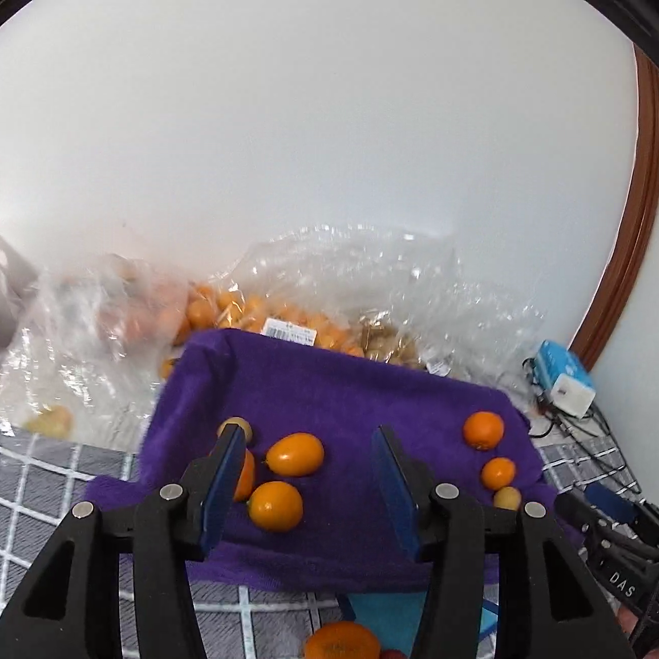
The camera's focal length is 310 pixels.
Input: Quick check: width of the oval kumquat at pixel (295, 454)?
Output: About 4.2 centimeters
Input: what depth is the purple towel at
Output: About 30.4 centimeters
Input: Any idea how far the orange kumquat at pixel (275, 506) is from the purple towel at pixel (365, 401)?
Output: About 16.0 centimeters
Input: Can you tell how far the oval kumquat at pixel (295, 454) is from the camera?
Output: About 20.8 centimeters
